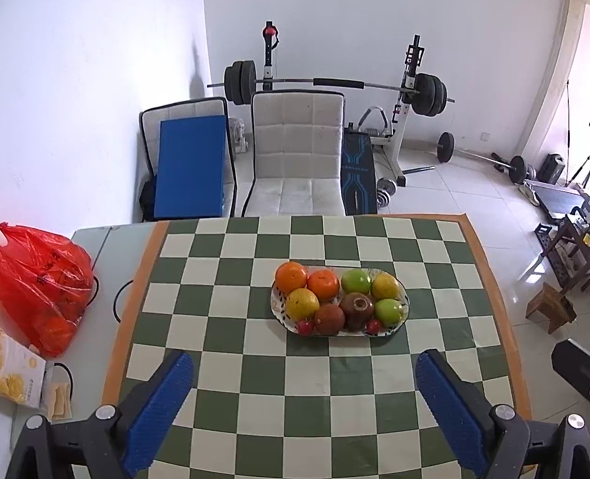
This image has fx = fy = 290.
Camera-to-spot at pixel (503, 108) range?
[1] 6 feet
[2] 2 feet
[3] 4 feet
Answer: 1
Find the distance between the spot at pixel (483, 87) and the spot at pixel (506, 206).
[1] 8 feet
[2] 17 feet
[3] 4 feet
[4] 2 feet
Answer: 3
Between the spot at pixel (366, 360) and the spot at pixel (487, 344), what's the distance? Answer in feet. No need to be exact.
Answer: 1 foot
